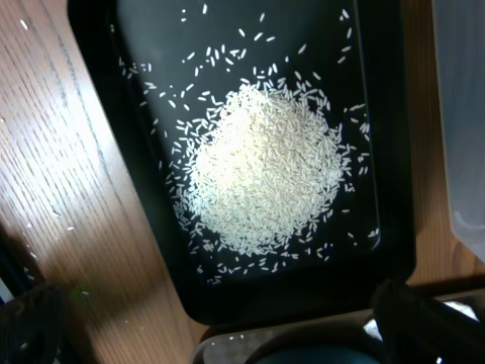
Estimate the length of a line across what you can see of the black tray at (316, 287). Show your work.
Real size ≈ 20.0 cm
Edge pixels: (127, 164), (408, 149)
Size in pixels = √((408 - 127)² + (164 - 149)²) = 281 px
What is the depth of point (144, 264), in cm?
30.8
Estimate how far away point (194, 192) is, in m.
0.273
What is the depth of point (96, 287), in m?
0.320
